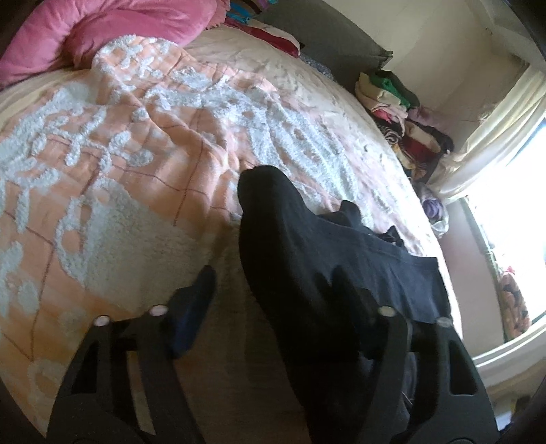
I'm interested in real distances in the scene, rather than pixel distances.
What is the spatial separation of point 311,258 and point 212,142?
0.136 m

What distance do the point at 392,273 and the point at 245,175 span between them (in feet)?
0.680

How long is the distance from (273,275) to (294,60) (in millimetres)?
1316

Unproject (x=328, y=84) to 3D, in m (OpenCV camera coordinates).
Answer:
(0.320, -0.763, 1.006)

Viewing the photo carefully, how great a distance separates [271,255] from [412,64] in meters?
2.551

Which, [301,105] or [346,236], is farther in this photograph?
[301,105]

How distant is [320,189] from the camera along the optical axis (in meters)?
0.258

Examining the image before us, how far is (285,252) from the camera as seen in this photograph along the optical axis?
10.7 cm

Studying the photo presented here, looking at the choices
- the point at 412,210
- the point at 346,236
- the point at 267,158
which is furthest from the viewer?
the point at 412,210

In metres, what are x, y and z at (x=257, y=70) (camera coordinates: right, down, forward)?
(-0.040, -0.407, 0.479)

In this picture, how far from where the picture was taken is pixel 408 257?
0.892ft

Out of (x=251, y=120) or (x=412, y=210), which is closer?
(x=251, y=120)

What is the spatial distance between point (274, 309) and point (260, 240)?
0.037 metres

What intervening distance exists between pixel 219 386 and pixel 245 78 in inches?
17.67

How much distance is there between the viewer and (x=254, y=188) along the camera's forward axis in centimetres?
13.1

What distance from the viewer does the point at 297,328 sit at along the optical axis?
0.284 feet

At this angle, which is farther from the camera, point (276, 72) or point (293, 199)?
point (276, 72)

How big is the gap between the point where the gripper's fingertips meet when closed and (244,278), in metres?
0.019

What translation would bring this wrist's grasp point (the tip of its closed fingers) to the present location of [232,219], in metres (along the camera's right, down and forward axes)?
(-0.030, -0.033, 0.027)

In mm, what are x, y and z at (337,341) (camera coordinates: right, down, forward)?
(27, 52, 74)

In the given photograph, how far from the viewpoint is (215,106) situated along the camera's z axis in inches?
9.23

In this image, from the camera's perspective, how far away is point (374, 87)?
1.266 meters

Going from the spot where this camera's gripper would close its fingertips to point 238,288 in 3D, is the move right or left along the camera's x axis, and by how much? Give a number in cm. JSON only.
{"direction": "left", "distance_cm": 2.1}

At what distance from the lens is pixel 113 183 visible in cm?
11.2

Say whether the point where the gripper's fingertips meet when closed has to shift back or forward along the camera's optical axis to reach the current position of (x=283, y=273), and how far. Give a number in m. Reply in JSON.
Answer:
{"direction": "back", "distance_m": 0.028}

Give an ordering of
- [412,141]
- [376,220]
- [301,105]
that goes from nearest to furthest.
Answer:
[376,220], [301,105], [412,141]

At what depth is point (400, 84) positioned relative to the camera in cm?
117.6
